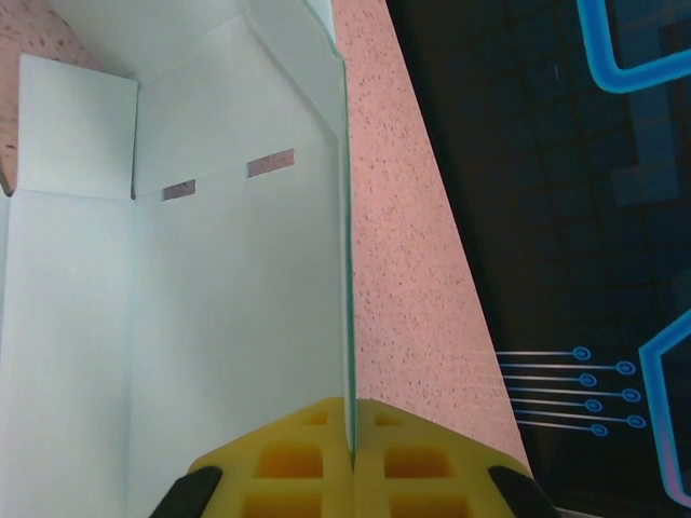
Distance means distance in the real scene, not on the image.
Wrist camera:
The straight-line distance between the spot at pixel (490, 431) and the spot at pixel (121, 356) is 0.413 m.
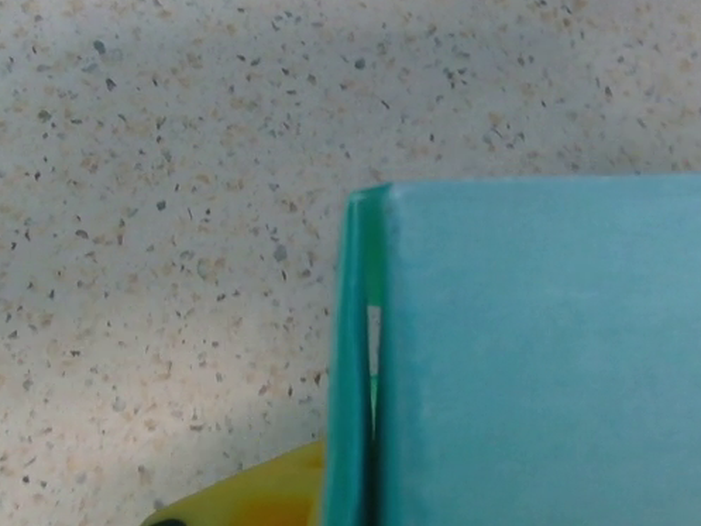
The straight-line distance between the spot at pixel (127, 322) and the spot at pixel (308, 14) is 0.109 m.
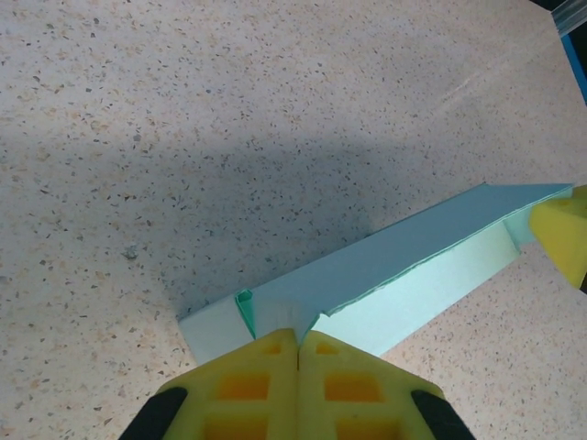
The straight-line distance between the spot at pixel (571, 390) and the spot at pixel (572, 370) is 0.019 m.
